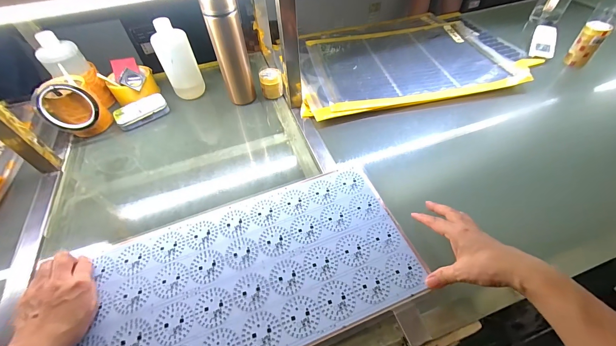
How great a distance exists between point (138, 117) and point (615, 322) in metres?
0.792

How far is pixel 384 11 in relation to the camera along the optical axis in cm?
192.1

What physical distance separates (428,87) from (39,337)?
792 millimetres

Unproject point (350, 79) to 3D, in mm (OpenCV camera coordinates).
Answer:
(109, -236, 689)

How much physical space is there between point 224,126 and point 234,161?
321 mm

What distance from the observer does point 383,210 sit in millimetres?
445

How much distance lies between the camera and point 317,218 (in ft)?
1.455

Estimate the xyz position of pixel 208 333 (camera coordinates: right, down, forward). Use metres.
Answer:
(-0.126, 0.204, 0.345)

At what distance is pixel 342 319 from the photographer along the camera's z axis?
0.348 meters

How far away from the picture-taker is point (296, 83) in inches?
23.37

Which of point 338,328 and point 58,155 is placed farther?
point 58,155

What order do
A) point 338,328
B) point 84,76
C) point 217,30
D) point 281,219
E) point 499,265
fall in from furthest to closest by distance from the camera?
1. point 84,76
2. point 217,30
3. point 281,219
4. point 338,328
5. point 499,265

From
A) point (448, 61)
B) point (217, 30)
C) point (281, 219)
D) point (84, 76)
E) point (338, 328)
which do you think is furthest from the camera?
point (448, 61)

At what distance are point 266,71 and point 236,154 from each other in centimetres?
21.9

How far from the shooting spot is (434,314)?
355 millimetres

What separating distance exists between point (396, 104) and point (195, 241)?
50.2cm

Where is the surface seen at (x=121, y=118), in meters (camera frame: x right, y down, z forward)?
(-0.413, -0.121, 0.601)

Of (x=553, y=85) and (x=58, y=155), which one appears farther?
(x=553, y=85)

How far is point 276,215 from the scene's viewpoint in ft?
1.473

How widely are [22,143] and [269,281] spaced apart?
1.636ft

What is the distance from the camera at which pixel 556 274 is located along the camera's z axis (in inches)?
10.82

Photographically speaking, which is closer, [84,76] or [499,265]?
[499,265]

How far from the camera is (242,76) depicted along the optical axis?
0.607 meters
